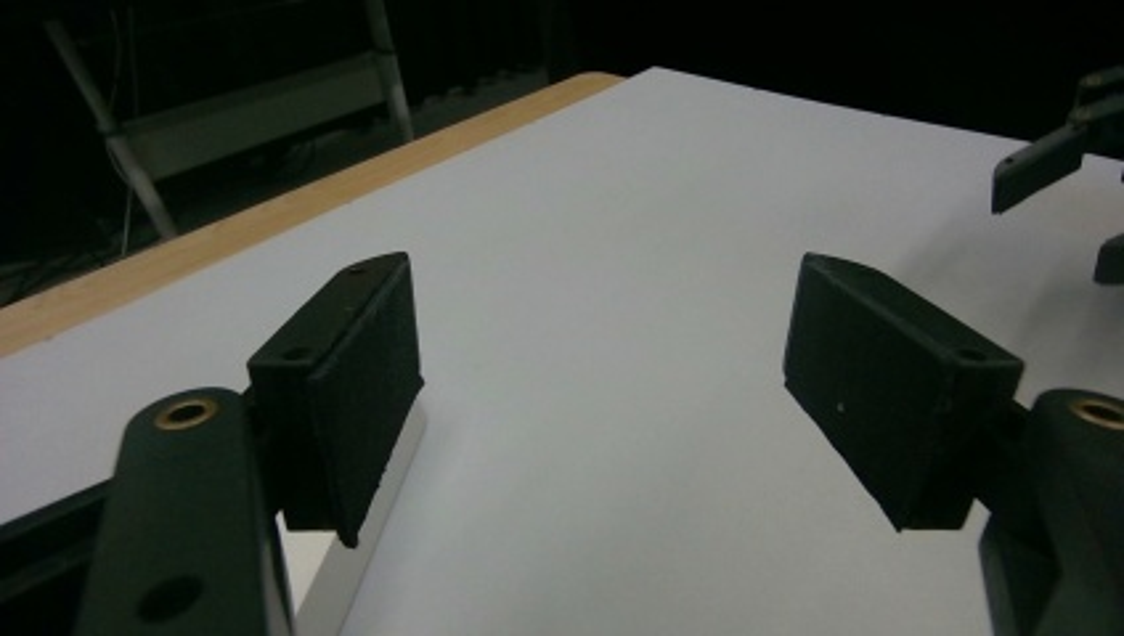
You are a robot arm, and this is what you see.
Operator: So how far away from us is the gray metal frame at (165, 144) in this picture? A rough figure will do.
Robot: Depth: 1.09 m.
